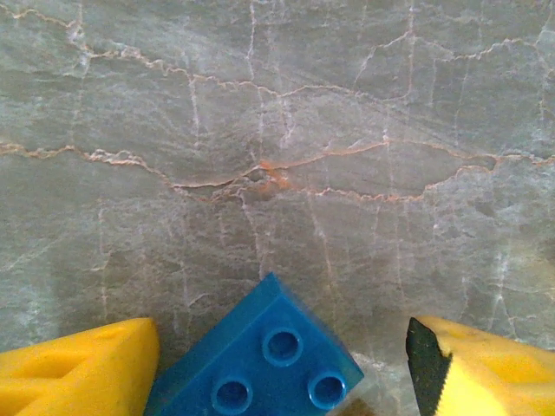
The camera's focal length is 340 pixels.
how far r the fingers from the blue brick at pixel x=256, y=368
I need it in cm. Tell me briefly.
Answer:
1.7 cm from the fingertips.
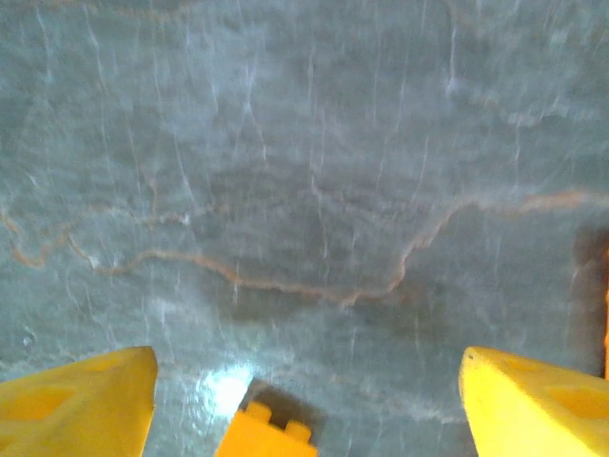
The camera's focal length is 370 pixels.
how far r the fingers from the small orange brick
I need it in cm. Tell me briefly.
Answer:
5.3 cm from the fingertips.
